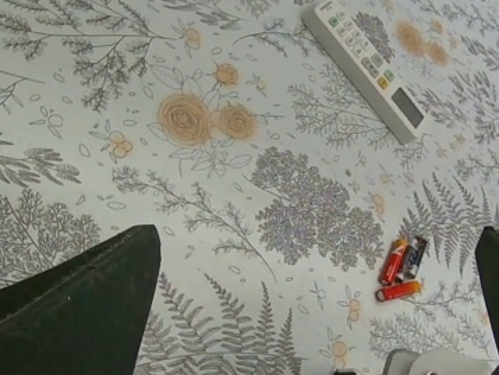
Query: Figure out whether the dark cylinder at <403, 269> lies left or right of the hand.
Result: right
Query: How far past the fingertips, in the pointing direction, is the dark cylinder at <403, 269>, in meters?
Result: 0.147
